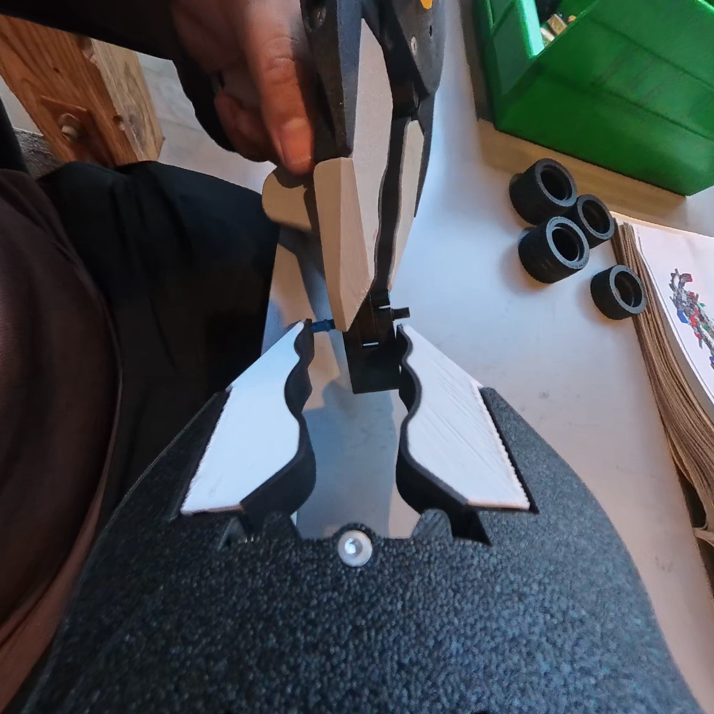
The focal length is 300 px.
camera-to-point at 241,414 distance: 3.3 inches.
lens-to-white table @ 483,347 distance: 7.7 inches.
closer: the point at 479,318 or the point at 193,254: The point at 479,318.
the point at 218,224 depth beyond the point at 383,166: 5.5 inches.
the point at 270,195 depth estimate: 5.3 inches.
